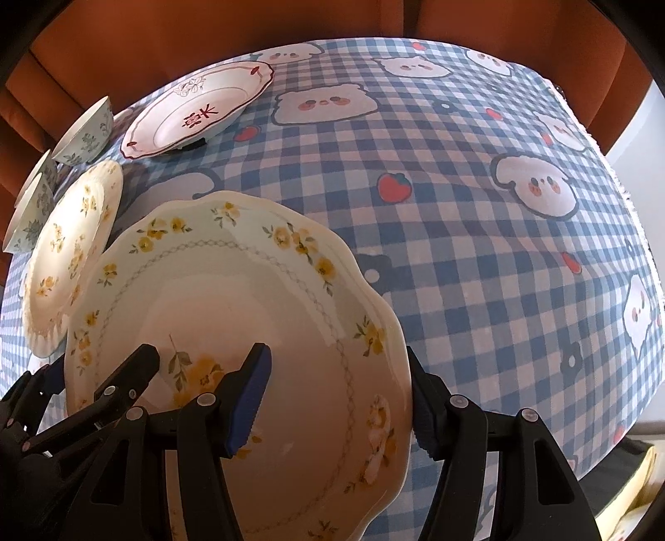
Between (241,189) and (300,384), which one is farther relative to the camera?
(241,189)

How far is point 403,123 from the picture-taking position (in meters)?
0.185

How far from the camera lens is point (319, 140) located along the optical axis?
0.181 metres

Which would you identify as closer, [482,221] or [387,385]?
[387,385]

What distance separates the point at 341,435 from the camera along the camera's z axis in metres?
0.096

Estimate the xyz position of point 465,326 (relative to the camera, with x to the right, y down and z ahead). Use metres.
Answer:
(0.076, 0.023, 0.128)

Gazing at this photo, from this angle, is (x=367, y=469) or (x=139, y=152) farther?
(x=139, y=152)

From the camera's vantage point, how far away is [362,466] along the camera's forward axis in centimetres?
8.2

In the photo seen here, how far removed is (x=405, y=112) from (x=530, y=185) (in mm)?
131

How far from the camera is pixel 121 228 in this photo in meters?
0.168

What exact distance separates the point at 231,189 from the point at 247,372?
13.6 cm

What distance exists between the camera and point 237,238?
0.124 meters

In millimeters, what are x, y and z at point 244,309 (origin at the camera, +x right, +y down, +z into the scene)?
(-44, 12, 125)

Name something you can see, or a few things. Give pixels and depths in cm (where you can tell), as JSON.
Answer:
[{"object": "red-rimmed pink plate", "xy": [195, 112], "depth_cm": 20.8}, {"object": "chain ring", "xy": [232, 316]}, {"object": "round yellow-flowered plate", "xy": [71, 254]}]

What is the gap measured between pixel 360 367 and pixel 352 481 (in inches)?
1.94

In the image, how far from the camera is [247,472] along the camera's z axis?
9.6 centimetres

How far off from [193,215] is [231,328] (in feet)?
0.214

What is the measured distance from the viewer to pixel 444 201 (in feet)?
0.506
